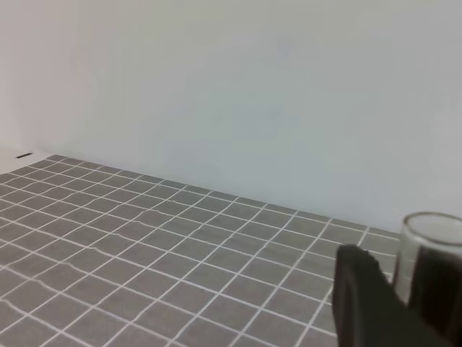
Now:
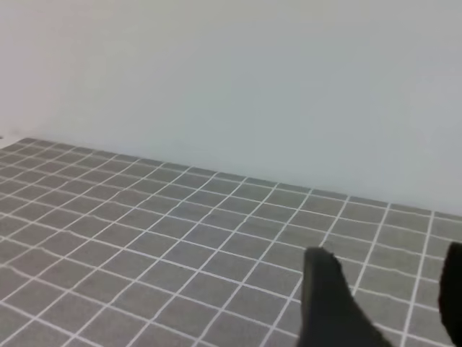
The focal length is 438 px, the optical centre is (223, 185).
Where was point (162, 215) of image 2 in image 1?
[184, 236]
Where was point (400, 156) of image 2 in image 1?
[420, 189]
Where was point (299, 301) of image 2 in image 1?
[317, 329]
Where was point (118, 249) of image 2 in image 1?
[141, 268]
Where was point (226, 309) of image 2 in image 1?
[245, 332]
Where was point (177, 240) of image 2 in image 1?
[198, 262]
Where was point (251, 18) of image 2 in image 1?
[278, 51]
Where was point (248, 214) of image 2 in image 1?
[268, 239]
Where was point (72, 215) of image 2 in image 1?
[98, 232]
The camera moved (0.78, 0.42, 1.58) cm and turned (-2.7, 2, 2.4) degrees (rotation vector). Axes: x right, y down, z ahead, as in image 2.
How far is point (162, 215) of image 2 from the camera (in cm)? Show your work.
Match in image 1: (184, 236)
Lens distortion: small
Without the rotation = (184, 236) rotated by (2.7, -2, -2.4) degrees = (170, 217)
Shift in x = 170 - 162 = 8 px, too small to triangulate
Depth by eye ~ 53.0 cm
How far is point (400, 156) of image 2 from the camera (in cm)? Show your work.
Match in image 1: (420, 189)
Lens distortion: small
Without the rotation = (420, 189) rotated by (2.7, -2, -2.4) degrees = (402, 161)
Shift in y = 161 - 156 = 5 px, too small to triangulate
Depth by eye ~ 51.6 cm
